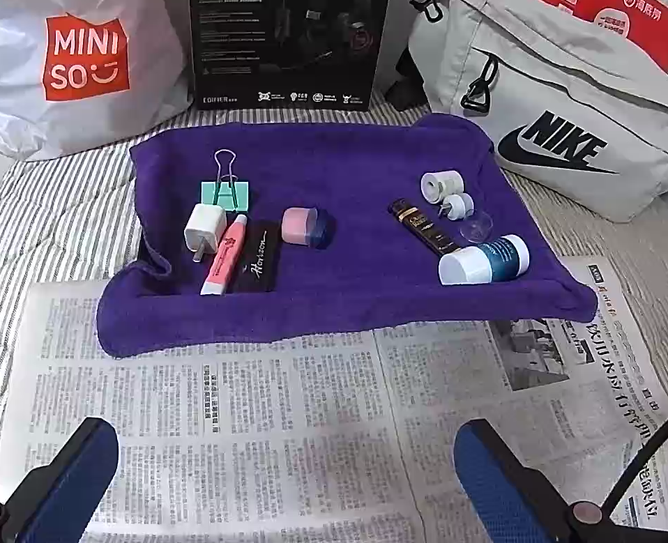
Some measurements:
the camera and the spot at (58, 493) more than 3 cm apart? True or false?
true
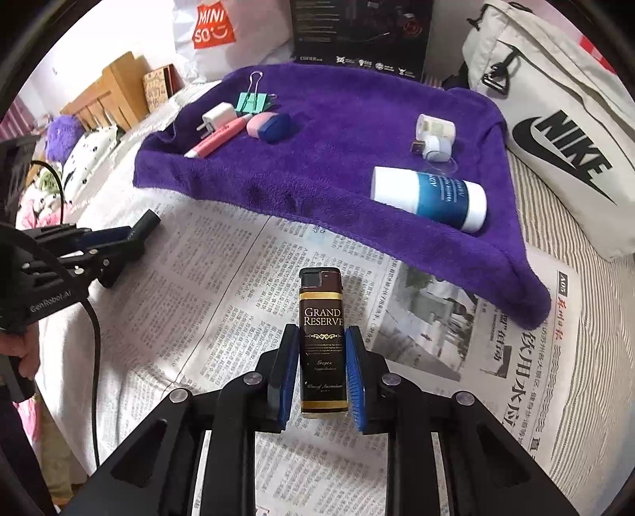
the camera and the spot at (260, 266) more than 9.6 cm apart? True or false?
true
